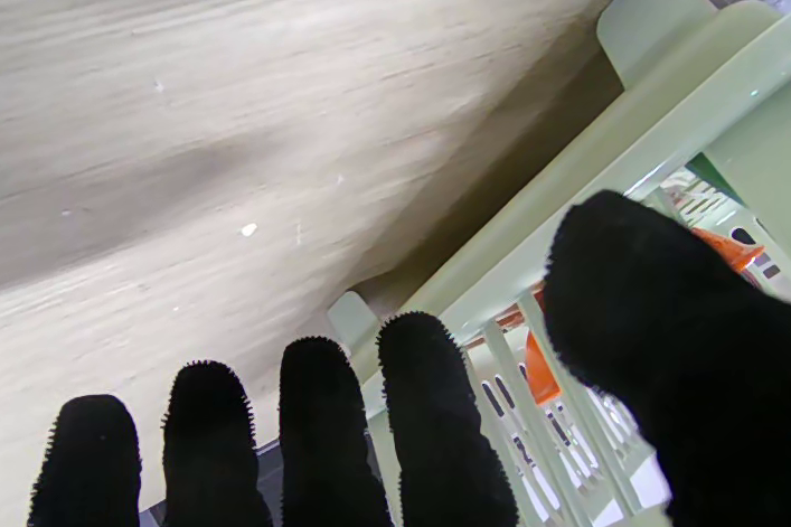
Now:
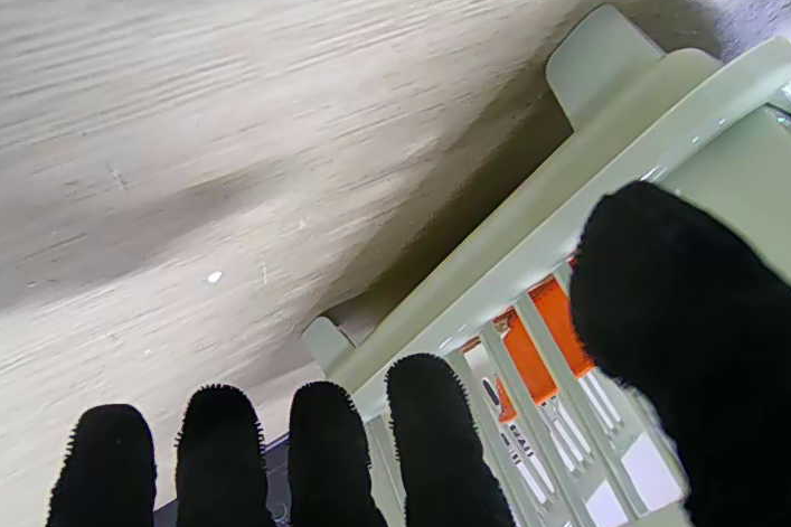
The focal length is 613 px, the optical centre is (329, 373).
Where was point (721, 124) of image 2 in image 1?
[788, 73]
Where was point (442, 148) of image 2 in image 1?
[486, 107]
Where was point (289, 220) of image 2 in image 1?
[327, 173]
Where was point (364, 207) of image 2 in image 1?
[402, 167]
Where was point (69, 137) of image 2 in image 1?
[114, 37]
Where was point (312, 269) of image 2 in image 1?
[345, 234]
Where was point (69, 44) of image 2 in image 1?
out of view
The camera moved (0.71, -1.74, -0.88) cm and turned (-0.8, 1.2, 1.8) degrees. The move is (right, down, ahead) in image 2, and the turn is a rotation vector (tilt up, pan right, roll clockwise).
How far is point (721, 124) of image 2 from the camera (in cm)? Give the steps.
Match in image 1: (788, 73)
Lens distortion: small
With the camera's turn undone = (788, 73) rotated by (0.8, -1.2, -1.8) degrees = (762, 53)
Shift in y = 53 − 124 = -71 px
Pixels from centre = 53 − 373 = -320 px
Depth = (focal length × move down − pixels from centre × move ahead) / shift = (613 × (-1.74) − (-320) × (-0.88)) / (-71) = (-1066.62 − 281.6) / (-71) = -1348.22 / (-71) = 19.0 cm
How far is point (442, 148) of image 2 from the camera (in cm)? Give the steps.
Match in image 1: (486, 107)
Lens distortion: small
With the camera's turn undone = (486, 107) rotated by (0.8, -1.2, -1.8) degrees = (465, 94)
Shift in y = 94 − 148 = -54 px
Pixels from centre = 94 − 373 = -279 px
Depth = (focal length × move down − pixels from centre × move ahead) / shift = (613 × (-1.74) − (-279) × (-0.88)) / (-54) = (-1066.62 − 245.52) / (-54) = -1312.14 / (-54) = 24.3 cm
